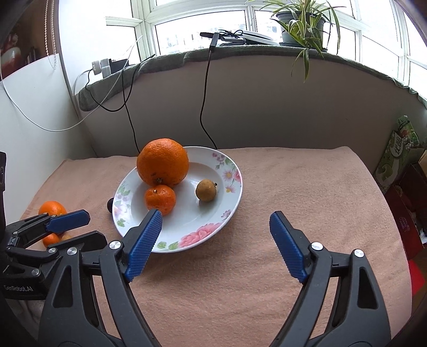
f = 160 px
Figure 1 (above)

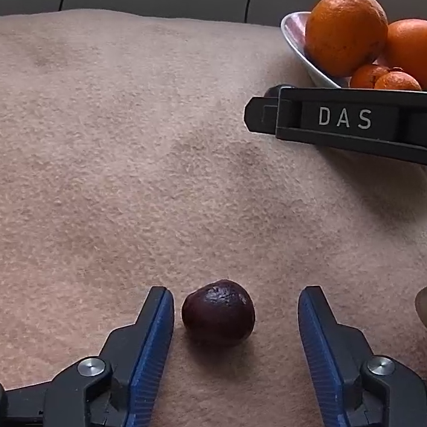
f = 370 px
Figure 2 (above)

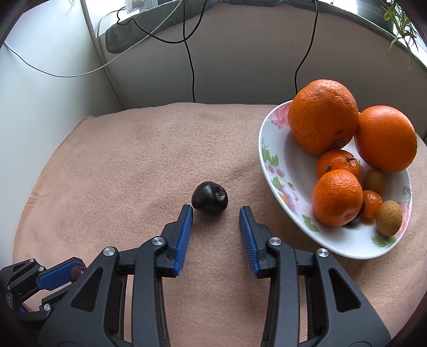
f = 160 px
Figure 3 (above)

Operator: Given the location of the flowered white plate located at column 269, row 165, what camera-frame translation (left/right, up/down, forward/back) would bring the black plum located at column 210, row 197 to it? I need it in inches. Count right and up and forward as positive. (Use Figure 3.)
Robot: +1.7, +0.9, +0.1
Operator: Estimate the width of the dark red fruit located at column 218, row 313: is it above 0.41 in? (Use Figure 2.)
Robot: yes
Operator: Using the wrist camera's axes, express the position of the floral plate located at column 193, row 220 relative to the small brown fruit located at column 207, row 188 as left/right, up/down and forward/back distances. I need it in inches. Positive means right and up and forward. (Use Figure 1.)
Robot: -0.6, -1.6, -0.3
